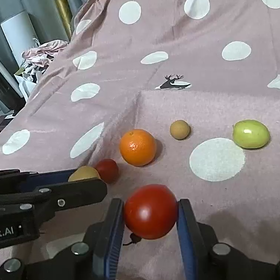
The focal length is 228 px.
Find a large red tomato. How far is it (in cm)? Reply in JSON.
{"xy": [150, 216], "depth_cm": 10.4}
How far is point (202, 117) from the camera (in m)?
0.317
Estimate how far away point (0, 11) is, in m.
0.997
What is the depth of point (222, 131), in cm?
29.9
